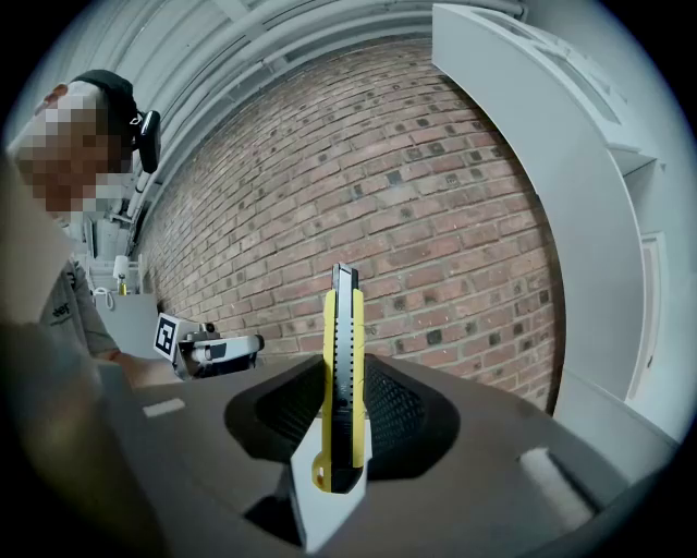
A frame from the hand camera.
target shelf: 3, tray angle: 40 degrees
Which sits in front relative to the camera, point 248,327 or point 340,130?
point 340,130
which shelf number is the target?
the target is shelf 3.
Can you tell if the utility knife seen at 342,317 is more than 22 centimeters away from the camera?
no
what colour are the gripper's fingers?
black
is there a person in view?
yes, there's a person on the left side.
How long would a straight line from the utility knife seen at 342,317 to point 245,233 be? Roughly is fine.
65 centimeters
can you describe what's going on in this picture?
a gripper with black fingers is holding a yellow and black utility knife upright in front of a brick wall. on the left there's a person with a blurred-out face wearing something dark on their head, and another gripper-like device with a black and white square marker is near their hand. there are pale pipes and beams overhead and a white structure on the right.
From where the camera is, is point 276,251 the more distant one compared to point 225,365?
yes
